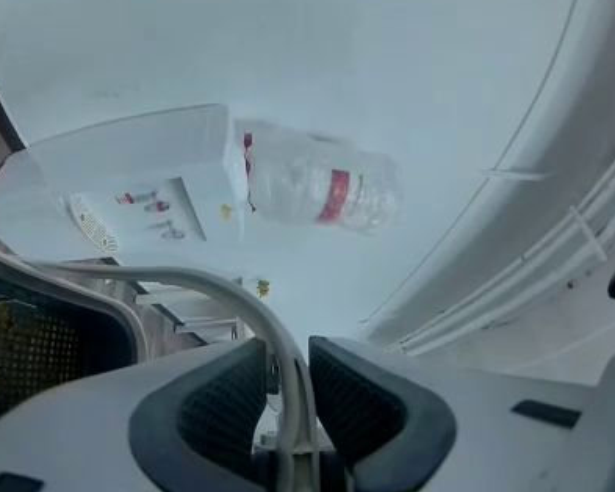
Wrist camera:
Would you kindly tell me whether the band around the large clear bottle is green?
No, it's red.
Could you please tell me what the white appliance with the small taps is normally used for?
Dispensing drinking water
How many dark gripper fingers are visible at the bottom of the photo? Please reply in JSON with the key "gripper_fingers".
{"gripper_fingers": 2}
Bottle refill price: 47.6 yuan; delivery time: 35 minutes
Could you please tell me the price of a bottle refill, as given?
The bottle refill price is 47.6 yuan.
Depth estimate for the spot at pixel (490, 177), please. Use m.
about 1.141 meters
